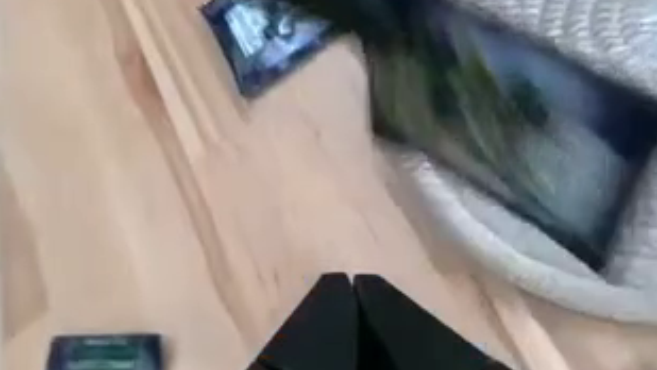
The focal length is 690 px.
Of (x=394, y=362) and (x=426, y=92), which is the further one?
(x=426, y=92)

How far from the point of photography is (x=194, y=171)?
308 mm

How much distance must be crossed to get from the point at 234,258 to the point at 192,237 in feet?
0.08

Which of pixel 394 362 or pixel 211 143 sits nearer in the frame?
pixel 394 362

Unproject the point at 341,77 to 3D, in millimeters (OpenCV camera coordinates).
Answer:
(5, -45, 291)

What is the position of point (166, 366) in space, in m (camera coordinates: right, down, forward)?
(-0.064, 0.072, 0.273)

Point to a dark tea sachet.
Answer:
(517, 118)

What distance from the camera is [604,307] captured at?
0.20 m

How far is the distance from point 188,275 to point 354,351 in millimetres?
218

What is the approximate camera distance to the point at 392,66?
0.543 feet

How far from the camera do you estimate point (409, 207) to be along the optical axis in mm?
254

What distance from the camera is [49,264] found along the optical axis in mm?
326

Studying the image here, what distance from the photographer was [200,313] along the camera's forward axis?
276 millimetres

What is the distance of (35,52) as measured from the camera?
0.40m

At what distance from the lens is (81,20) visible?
0.39m

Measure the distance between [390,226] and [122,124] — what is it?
16.1cm

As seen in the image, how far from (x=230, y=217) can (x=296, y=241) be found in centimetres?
3.5

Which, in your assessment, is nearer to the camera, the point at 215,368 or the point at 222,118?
the point at 215,368
